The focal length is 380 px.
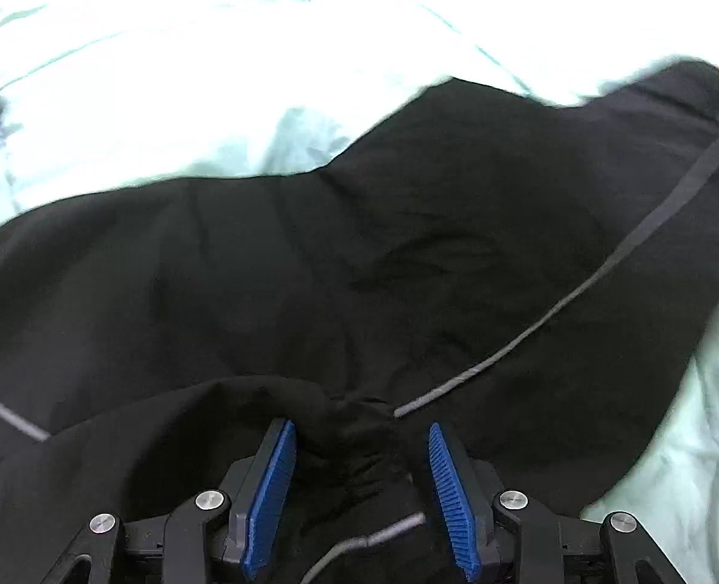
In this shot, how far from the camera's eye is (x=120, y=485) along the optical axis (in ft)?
0.28

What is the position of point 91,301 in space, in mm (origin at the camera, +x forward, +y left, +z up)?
(136, 119, -2)

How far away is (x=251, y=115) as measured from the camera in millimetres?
216

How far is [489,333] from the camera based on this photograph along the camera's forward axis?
164 millimetres

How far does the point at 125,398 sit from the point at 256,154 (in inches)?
5.90

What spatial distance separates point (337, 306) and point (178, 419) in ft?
0.29

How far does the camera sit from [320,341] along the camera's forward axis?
161 mm

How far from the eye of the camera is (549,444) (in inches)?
6.09

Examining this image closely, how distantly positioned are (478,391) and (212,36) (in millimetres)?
320

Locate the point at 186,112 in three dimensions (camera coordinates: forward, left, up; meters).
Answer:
(0.204, 0.111, 0.117)

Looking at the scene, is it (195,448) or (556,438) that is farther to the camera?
(556,438)

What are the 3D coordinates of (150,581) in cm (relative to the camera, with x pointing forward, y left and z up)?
(5.7, 4.9, -6.5)

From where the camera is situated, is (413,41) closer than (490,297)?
No

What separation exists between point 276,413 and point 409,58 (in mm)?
289

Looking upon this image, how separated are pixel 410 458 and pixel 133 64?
318 millimetres

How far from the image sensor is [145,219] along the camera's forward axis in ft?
0.53

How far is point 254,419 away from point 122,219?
0.398ft

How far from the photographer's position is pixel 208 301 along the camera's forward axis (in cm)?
15.6

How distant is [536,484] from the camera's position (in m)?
0.15

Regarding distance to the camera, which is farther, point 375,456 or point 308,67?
point 308,67

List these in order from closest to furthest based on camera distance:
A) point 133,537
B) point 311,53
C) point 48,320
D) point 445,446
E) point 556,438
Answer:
point 133,537 < point 445,446 < point 48,320 < point 556,438 < point 311,53

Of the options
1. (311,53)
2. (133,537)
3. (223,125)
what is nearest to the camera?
(133,537)

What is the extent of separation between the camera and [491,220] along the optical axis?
170mm
